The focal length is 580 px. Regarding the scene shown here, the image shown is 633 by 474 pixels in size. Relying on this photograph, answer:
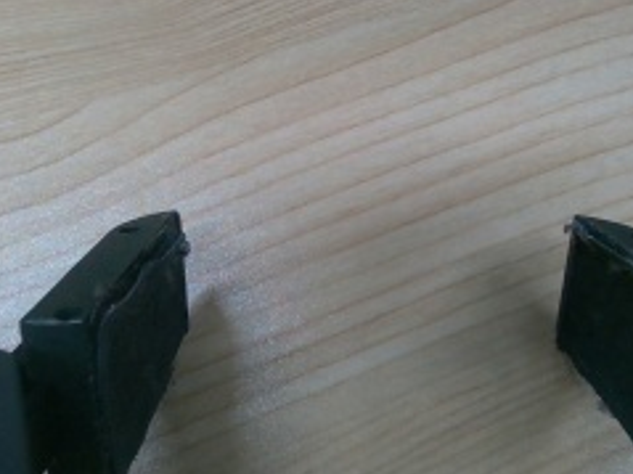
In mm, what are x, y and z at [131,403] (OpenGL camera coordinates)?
(-24, -21, -75)

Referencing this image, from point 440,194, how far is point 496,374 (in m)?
0.039

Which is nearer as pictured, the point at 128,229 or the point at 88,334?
the point at 88,334

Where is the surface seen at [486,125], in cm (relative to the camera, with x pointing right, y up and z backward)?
(3.9, 2.6, -13.1)

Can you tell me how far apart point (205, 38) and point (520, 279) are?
9.4cm

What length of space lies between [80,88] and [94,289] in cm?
8.1

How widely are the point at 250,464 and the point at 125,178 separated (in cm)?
6.4

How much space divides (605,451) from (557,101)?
0.077 metres

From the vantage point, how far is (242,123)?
0.130 metres

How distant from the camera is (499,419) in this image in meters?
0.101

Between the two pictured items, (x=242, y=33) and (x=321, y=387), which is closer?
(x=321, y=387)

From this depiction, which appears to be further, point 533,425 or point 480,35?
point 480,35

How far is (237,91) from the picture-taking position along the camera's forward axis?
135 mm

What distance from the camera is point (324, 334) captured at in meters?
0.108

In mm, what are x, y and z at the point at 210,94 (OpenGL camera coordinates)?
(-25, 34, -134)

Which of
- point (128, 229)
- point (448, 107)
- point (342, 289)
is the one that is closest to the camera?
point (128, 229)

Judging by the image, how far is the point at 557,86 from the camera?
136mm

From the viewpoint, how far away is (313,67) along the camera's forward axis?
0.138 metres

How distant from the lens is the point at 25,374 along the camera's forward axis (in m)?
0.066

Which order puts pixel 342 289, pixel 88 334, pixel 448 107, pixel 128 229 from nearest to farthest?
1. pixel 88 334
2. pixel 128 229
3. pixel 342 289
4. pixel 448 107

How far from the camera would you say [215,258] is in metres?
0.115

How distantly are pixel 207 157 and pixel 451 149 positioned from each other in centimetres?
5.4

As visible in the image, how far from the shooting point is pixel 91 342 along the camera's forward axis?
2.57 inches
